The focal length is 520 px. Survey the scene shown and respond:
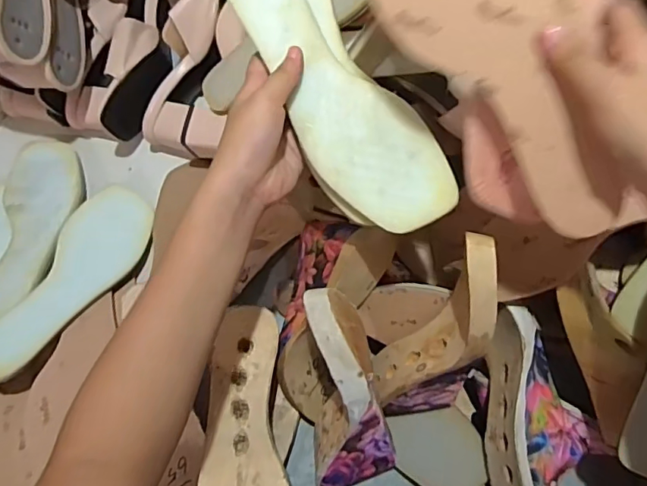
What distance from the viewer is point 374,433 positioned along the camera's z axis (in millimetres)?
467

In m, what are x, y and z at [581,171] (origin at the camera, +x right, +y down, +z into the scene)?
(0.162, -0.045, 0.310)

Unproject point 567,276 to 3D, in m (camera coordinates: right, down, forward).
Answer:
(0.206, 0.028, 0.417)

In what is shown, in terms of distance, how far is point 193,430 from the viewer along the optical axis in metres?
0.560

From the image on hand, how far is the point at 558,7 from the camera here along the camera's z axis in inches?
11.54

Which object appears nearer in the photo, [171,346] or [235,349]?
[171,346]

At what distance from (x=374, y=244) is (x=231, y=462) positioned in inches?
9.60

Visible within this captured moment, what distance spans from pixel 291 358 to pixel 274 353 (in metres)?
0.032

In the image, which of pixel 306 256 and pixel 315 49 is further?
pixel 306 256

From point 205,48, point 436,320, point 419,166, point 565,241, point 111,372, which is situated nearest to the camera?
point 111,372

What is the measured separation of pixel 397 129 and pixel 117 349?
0.799 ft

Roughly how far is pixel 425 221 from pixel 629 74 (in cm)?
16.6

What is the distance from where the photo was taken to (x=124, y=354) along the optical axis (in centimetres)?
34.6

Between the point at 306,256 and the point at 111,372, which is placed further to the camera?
the point at 306,256

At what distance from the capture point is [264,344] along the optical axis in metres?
0.501

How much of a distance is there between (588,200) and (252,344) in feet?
1.075

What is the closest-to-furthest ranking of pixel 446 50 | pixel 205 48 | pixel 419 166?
pixel 446 50 → pixel 419 166 → pixel 205 48

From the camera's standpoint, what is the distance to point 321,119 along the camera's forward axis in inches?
15.00

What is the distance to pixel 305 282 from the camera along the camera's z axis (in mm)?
499

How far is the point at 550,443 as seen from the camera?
1.448 feet

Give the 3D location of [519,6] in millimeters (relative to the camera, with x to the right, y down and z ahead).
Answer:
(113, -135, 287)

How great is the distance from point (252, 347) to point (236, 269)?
0.153 meters

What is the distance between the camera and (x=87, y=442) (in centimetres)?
33.1
